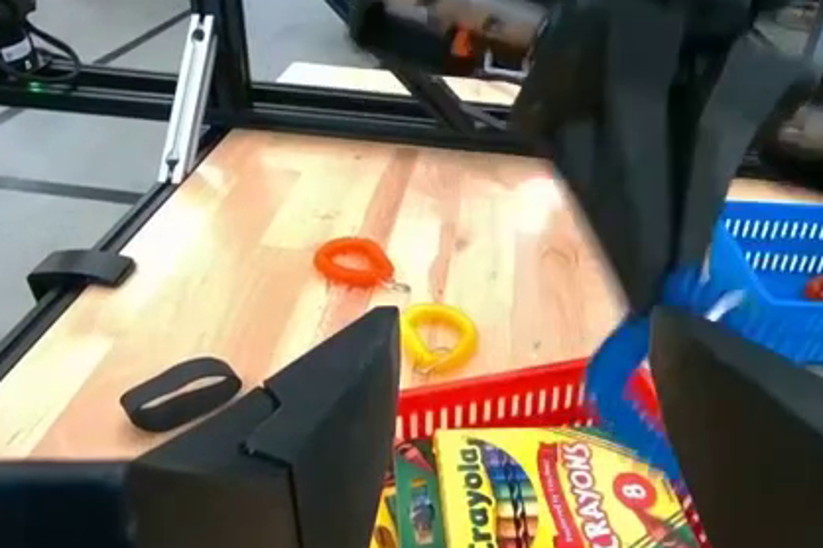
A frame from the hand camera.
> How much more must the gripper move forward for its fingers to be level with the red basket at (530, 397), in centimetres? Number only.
15.8
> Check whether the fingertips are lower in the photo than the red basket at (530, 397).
no
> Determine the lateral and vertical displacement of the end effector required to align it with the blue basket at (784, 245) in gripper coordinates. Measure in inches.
8.7 right, 4.7 down
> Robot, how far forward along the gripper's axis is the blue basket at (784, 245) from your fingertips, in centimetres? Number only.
32.4
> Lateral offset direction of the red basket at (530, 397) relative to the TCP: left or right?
right
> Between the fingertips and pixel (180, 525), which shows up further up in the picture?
the fingertips
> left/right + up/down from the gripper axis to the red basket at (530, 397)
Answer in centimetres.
2.2 right, 12.8 down
